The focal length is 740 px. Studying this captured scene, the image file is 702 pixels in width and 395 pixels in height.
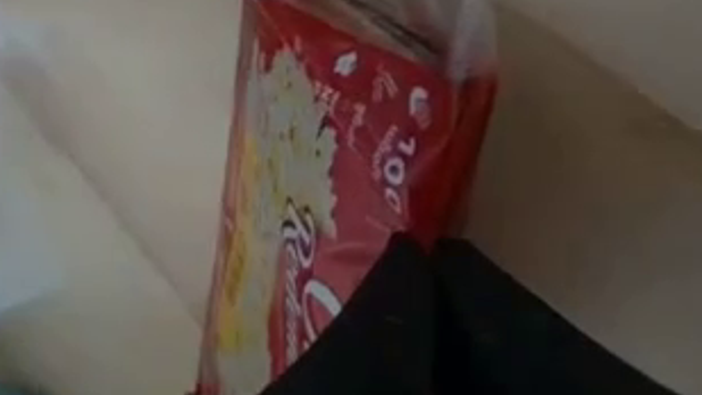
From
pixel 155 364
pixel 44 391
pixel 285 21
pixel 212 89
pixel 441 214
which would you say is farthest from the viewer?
pixel 44 391

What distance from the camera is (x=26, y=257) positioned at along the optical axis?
30.0cm

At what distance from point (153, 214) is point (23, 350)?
0.402 ft

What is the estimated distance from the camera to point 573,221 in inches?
5.68

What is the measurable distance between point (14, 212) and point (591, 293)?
0.240 m

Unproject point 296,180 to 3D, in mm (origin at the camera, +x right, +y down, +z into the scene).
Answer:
(-10, -3, 135)

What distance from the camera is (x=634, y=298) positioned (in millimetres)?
139

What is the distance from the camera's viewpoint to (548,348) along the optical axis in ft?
0.231

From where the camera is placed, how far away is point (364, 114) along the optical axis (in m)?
0.118

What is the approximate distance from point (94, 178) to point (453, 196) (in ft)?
0.588

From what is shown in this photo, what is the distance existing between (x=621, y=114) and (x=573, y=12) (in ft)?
0.070

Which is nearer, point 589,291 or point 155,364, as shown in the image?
point 589,291

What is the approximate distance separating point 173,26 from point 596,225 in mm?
135

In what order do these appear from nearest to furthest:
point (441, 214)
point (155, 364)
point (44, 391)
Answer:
point (441, 214) → point (155, 364) → point (44, 391)

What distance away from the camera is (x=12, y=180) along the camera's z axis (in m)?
0.297

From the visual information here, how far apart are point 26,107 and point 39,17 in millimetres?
38

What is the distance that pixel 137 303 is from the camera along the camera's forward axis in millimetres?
251

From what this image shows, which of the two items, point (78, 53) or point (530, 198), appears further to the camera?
point (78, 53)

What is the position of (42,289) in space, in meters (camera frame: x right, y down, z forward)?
(-0.121, 0.036, 0.295)

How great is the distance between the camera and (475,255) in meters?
0.098

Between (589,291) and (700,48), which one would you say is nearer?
(700,48)

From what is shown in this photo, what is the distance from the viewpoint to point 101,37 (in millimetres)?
241

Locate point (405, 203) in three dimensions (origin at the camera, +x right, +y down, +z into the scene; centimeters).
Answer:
(0.8, 0.1, 11.2)
